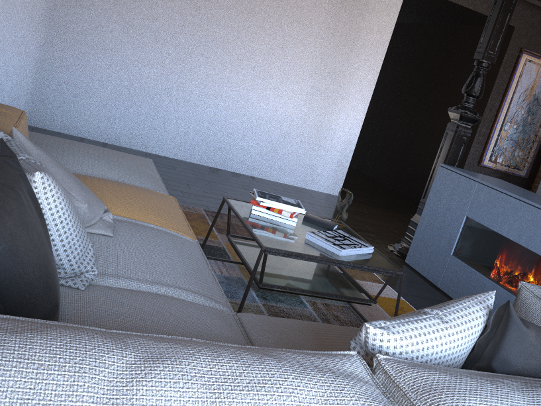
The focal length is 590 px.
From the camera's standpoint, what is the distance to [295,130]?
6.33m

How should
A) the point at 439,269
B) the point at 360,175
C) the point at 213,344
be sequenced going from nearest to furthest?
the point at 213,344
the point at 439,269
the point at 360,175

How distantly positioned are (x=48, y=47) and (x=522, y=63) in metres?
5.22

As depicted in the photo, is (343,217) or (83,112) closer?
(343,217)

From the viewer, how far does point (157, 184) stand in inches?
130

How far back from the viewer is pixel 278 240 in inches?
108

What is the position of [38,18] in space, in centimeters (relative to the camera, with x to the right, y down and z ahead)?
(-209, -166, 527)

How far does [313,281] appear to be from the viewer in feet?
9.81

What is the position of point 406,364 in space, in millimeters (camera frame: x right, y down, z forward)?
(280, 331, 1208)

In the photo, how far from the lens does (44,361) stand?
33.5 inches

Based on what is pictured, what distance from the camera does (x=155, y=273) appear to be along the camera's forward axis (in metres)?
1.93

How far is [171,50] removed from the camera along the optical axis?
570 cm

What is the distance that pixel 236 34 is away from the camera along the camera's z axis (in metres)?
5.83

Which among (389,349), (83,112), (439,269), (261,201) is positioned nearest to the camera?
(389,349)

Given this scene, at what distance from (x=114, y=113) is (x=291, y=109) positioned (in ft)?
5.98

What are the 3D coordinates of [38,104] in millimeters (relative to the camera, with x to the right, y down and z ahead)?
(-2166, -923, 5494)

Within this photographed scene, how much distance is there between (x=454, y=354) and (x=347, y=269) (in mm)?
2616

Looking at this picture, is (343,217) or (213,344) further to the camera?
(343,217)

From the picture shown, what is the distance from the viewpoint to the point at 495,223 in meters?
3.82

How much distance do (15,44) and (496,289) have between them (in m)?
4.50

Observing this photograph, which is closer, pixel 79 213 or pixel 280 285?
pixel 79 213

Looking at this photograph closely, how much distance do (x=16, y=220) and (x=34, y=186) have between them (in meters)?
0.23

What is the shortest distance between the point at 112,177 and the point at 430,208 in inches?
97.4
